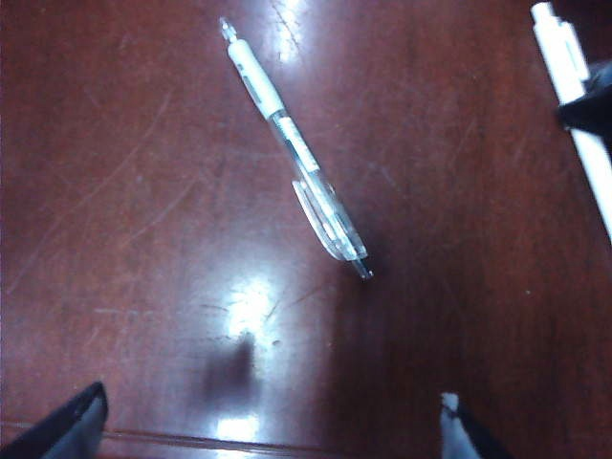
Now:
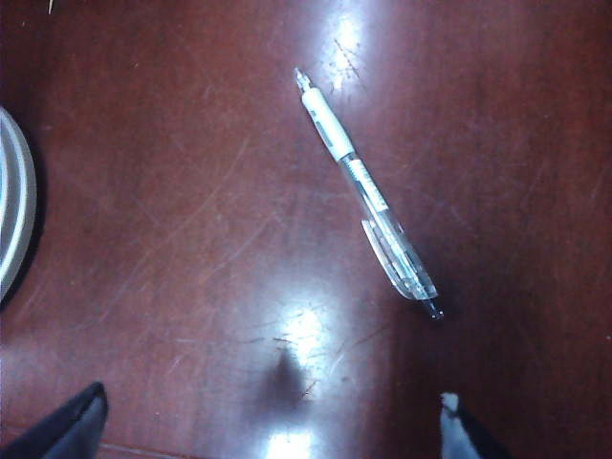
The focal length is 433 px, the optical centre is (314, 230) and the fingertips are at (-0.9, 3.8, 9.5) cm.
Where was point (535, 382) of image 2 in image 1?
[459, 336]
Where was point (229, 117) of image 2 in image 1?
[148, 69]
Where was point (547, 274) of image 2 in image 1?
[472, 233]
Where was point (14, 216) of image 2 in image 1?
out of view
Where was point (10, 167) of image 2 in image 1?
out of view
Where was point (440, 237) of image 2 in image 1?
[371, 198]
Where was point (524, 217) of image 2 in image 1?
[451, 177]
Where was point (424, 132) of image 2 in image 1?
[356, 91]
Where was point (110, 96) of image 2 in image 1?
[12, 44]
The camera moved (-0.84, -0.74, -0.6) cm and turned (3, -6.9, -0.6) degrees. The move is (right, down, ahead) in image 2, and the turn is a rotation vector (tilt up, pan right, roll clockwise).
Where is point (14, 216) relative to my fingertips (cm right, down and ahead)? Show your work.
Same point in image 1: out of view, so can't triangulate
Depth by eye: about 22.3 cm
Right of the camera: about -15.3 cm
Down from the camera: about -0.7 cm
From the fingertips = (right, down, depth) - fingertips = (-15.3, -0.7, 22.3) - (-0.9, 3.8, 9.5) = (-14.4, -4.5, 12.8) cm
Between the fingers? no
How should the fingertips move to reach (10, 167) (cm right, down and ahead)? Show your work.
Same point in image 1: out of view, so can't triangulate
Depth by eye: about 22.6 cm
Right of the camera: about -15.7 cm
Down from the camera: about -3.3 cm
From the fingertips = (right, down, depth) - fingertips = (-15.7, -3.3, 22.6) - (-0.9, 3.8, 9.5) = (-14.8, -7.1, 13.1) cm
Between the fingers? no
